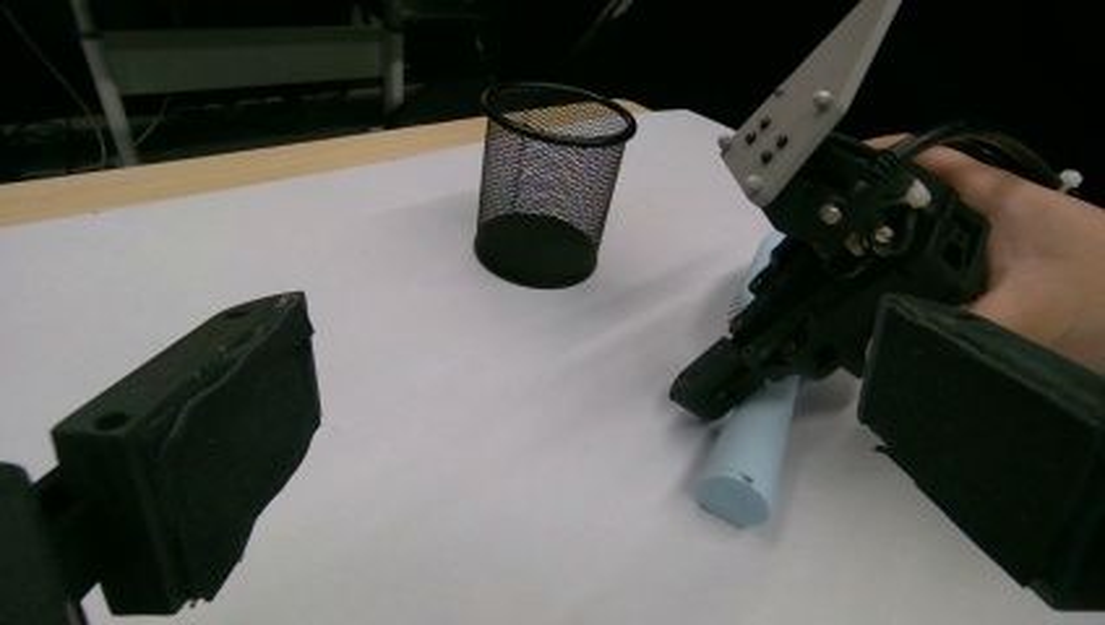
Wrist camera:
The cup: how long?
around 12.7 cm

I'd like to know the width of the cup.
7.5 cm, roughly.

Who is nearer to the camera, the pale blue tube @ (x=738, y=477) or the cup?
Going with the pale blue tube.

